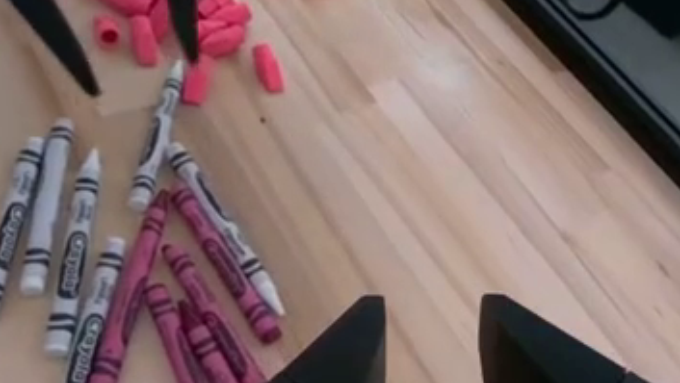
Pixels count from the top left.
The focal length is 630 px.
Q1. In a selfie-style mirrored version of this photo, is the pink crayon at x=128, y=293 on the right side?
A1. yes

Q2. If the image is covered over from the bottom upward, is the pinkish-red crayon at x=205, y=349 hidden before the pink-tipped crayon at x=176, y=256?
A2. yes

